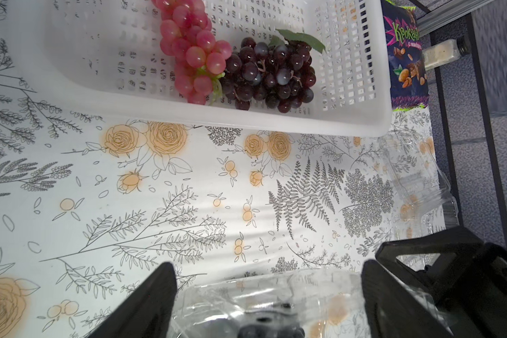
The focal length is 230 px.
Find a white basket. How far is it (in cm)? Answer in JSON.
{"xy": [217, 119], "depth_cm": 16.8}
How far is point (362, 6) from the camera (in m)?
0.329
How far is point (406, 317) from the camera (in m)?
0.066
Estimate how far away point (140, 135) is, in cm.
23.4
